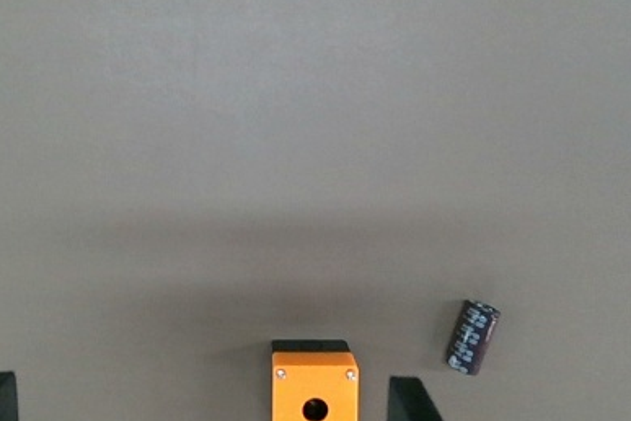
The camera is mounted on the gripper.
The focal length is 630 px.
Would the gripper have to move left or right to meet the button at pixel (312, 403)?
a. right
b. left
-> a
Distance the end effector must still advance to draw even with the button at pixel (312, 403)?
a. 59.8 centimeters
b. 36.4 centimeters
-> b
